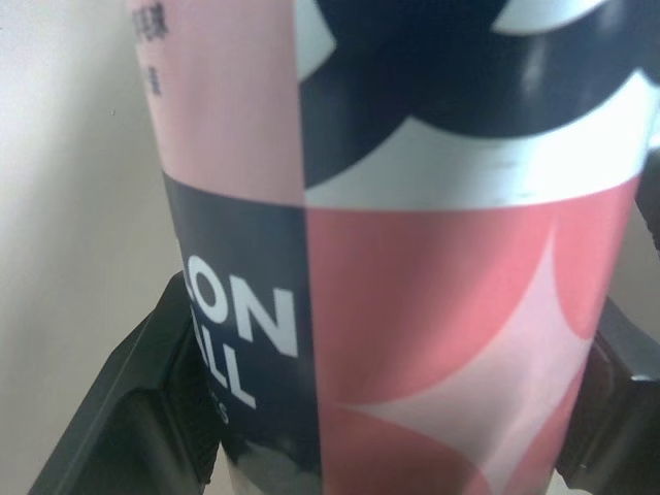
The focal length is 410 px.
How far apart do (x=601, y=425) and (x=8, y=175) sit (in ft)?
0.64

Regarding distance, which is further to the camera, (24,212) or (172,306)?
(24,212)

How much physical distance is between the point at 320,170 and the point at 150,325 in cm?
4.1

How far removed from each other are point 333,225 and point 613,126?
3.1cm

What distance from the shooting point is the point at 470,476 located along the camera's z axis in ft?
0.18

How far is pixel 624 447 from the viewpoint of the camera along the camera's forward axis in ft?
0.19

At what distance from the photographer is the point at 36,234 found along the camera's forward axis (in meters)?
0.14

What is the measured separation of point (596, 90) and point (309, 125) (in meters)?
0.03

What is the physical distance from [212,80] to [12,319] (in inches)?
5.06

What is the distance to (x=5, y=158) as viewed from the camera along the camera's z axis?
155mm

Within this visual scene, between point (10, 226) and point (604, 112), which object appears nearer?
point (604, 112)

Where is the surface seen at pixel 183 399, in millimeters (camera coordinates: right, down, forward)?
(-23, 23, 61)

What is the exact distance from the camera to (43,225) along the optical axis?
0.470 feet

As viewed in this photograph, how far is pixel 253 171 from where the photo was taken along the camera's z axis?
0.04 metres

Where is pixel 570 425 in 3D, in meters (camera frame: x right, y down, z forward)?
(0.036, 0.028, 0.062)

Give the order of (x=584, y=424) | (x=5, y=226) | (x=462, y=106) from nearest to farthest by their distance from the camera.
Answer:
(x=462, y=106) → (x=584, y=424) → (x=5, y=226)

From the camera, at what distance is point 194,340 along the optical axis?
0.209ft

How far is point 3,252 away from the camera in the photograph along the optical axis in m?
0.14

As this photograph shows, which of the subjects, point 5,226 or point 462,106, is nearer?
point 462,106

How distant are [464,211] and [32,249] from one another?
0.15m

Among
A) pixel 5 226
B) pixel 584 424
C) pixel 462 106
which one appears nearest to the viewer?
pixel 462 106

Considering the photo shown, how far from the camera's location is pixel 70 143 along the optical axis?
0.519ft

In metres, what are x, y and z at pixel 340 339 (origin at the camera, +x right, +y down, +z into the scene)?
(0.001, 0.011, 0.050)
